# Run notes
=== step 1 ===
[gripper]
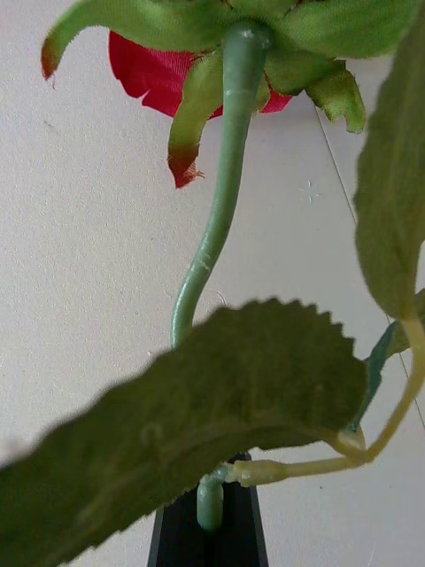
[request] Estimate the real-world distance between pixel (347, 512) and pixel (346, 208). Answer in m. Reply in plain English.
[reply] Somewhere around 0.119m.
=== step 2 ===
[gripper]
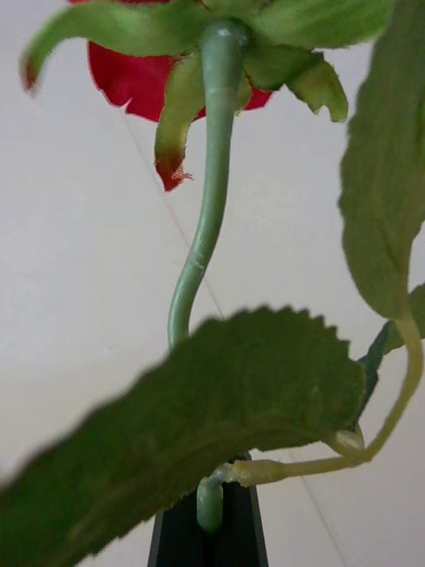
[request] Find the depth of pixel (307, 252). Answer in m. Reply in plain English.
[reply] Maybe 0.302m.
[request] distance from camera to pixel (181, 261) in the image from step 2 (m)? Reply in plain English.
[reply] Pixel (181, 261) in the image from step 2 sits about 0.275m away.
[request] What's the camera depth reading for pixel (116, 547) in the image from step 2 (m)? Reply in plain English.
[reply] Maybe 0.245m.
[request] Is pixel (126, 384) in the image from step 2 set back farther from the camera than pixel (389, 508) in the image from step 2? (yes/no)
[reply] no
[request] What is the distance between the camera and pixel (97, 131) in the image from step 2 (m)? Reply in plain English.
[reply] Depth: 0.267m.
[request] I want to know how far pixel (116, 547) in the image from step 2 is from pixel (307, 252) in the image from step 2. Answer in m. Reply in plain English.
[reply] roughly 0.270m
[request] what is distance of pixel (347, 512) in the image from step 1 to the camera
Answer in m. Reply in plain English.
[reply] Maybe 0.136m.
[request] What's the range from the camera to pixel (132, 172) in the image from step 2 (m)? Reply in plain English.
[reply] About 0.271m.
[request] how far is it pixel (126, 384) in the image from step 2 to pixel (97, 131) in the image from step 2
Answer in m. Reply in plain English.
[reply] Approximately 0.194m.
